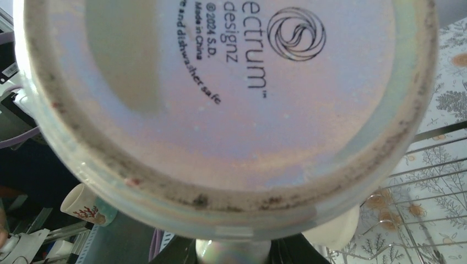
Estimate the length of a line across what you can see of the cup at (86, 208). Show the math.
Physical span ≈ 15.4 cm
Opposite edges: (68, 194), (107, 225)
Span in pixels = √((107 − 68)² + (225 − 194)²) = 50 px
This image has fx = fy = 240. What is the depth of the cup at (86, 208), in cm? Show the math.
Distance = focal length × physical span / span in pixels = 240 × 15.4 / 50 = 73.9 cm
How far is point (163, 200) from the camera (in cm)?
4.5
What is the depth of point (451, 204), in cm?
32.2
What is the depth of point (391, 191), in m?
0.373
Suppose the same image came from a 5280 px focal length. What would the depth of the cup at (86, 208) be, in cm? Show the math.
Distance = focal length × physical span / span in pixels = 5280 × 15.4 / 50 = 1626.2 cm
